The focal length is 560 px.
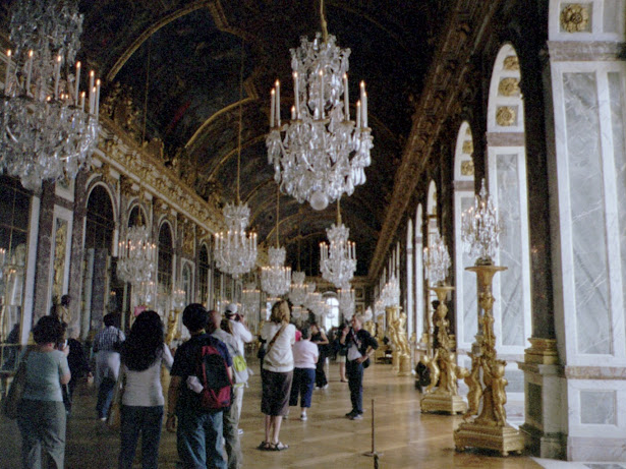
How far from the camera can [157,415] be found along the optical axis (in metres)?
3.71

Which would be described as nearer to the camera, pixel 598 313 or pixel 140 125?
pixel 598 313

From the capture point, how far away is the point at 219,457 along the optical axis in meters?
3.83

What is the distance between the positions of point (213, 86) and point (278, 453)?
13.2 m

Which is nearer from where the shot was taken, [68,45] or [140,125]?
[68,45]

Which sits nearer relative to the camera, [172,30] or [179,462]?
[179,462]

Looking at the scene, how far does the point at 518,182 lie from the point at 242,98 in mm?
11591

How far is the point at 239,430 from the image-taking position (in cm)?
640

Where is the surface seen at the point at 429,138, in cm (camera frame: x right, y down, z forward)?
(271, -224, 1313)

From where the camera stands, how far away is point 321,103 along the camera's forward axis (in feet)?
17.5

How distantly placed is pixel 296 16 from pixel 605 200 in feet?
32.6

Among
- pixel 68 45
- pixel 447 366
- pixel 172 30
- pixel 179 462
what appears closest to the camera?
pixel 179 462

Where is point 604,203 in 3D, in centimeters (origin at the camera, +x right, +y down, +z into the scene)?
(285, -30, 554)

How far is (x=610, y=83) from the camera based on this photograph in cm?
573

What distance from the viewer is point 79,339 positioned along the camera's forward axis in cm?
1137

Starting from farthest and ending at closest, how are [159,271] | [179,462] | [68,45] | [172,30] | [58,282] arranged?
[159,271] > [172,30] > [58,282] > [68,45] > [179,462]

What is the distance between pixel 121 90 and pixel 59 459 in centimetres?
1061

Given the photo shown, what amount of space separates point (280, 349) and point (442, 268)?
12.7ft

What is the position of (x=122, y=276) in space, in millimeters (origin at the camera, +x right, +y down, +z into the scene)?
(-3713, 814, 10788)

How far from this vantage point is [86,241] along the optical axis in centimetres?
1199

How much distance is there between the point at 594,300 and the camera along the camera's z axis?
213 inches

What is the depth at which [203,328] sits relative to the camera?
3951 millimetres

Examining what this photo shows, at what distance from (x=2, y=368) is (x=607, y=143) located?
8772mm
